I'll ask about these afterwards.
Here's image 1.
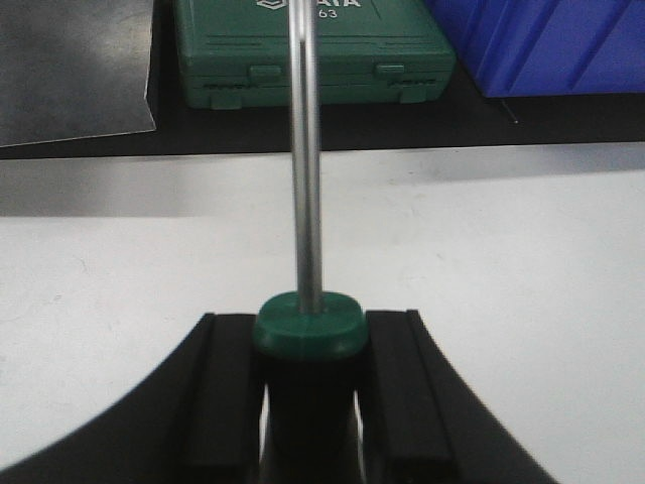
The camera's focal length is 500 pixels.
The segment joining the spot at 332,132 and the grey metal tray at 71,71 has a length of 12.5 in.
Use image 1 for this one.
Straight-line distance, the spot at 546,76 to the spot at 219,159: 17.9 in.
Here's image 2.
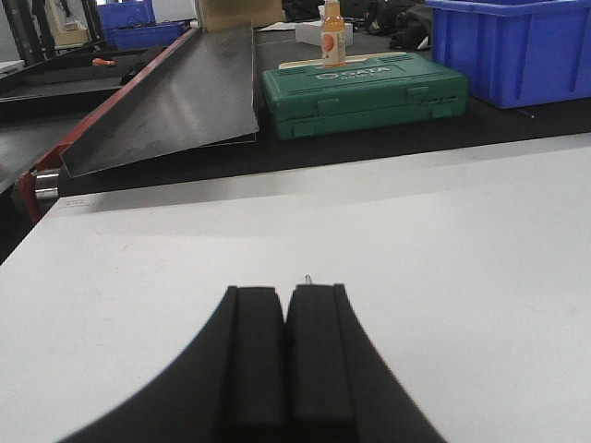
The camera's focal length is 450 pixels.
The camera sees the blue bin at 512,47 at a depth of 30.2 in.
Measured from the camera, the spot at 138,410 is 2.8 in away.
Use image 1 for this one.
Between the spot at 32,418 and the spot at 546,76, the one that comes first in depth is the spot at 32,418.
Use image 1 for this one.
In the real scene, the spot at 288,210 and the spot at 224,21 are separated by 9.6 in, point to point.
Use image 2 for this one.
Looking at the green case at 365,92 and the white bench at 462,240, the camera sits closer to the white bench.
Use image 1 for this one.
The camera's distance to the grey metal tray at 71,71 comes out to 22.6 in.
